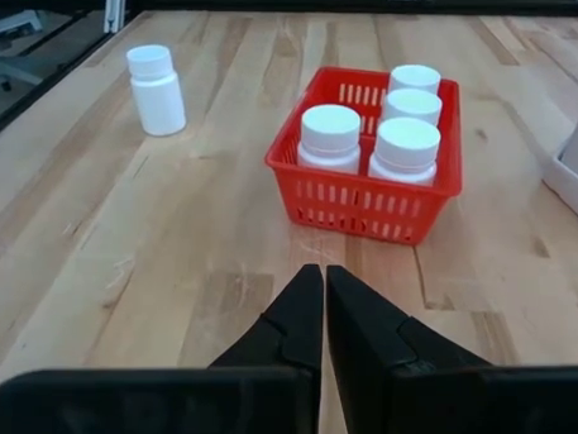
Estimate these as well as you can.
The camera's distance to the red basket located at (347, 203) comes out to 24.7 centimetres.
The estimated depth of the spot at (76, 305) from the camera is 23.7 centimetres.
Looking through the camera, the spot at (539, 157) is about 34.4 centimetres away.
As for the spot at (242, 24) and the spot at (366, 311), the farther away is the spot at (242, 24).
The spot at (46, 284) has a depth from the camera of 24.8 centimetres.
